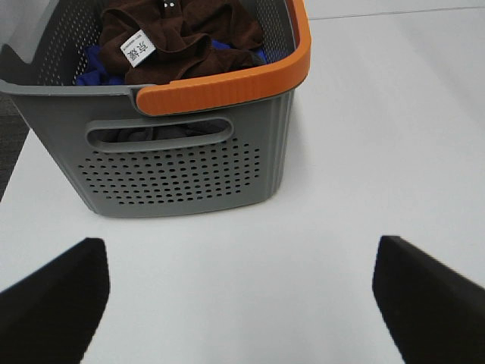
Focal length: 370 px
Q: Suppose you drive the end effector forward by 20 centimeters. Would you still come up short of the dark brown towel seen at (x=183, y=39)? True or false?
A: True
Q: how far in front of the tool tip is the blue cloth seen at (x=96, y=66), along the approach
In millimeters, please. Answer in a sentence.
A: Measured along the approach axis, the fingertips are short of the blue cloth seen at (x=96, y=66) by 397 millimeters.
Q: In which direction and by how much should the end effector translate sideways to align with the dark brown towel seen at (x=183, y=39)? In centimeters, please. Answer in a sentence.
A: The lateral shift required before the jaws line up with the dark brown towel seen at (x=183, y=39) is 6.2 centimeters left.
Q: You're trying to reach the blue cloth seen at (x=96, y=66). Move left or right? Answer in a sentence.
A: Measured against the claw, the blue cloth seen at (x=96, y=66) lies left.
